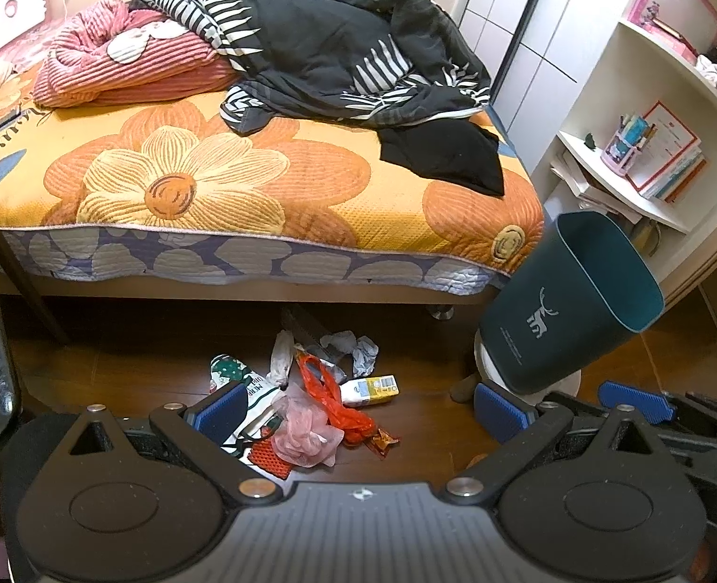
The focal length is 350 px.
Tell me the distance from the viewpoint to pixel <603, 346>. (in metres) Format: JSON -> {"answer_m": 0.428}
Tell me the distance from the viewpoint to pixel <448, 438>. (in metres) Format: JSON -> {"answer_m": 0.718}
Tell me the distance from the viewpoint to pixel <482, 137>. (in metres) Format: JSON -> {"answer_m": 0.595}
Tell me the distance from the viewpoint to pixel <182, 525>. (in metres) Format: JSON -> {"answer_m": 0.044}
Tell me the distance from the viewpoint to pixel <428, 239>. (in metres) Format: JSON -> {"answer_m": 0.535}
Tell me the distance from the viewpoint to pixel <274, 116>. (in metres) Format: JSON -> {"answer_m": 0.577}
